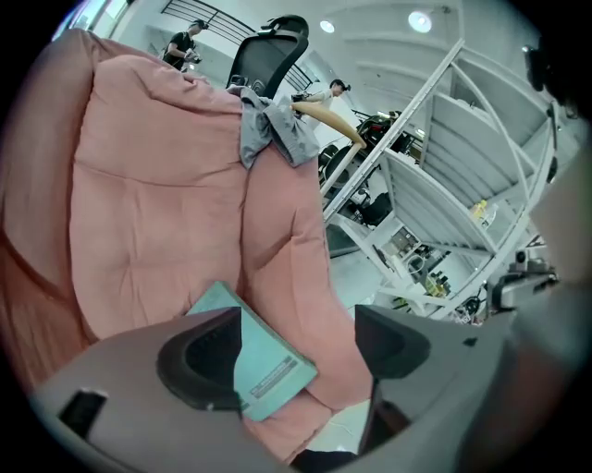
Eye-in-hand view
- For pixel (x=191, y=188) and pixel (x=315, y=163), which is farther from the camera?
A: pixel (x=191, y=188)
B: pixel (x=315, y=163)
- B
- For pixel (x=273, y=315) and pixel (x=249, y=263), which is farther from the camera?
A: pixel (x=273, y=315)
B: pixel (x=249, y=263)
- B
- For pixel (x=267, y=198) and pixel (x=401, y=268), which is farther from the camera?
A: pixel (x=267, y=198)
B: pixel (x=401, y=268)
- B
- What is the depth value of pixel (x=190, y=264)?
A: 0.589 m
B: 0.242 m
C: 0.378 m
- B
